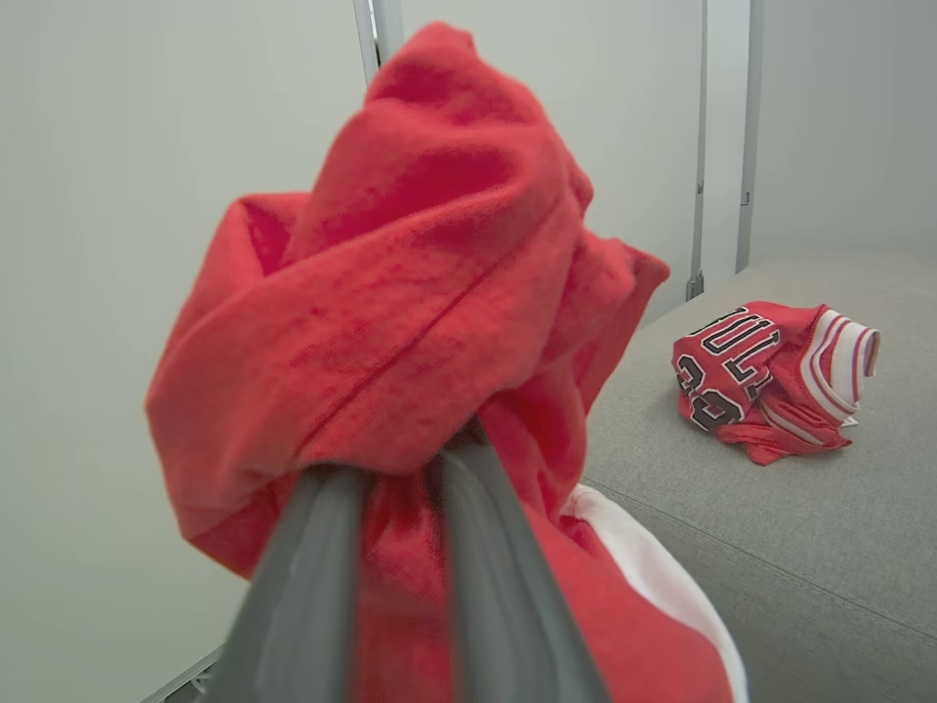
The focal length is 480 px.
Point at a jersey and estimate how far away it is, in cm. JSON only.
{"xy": [776, 364], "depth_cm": 45.0}
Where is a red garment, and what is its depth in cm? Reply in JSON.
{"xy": [416, 301], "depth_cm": 7.1}
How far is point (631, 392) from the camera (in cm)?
60.6
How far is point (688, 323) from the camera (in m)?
0.79
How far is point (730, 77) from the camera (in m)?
1.15
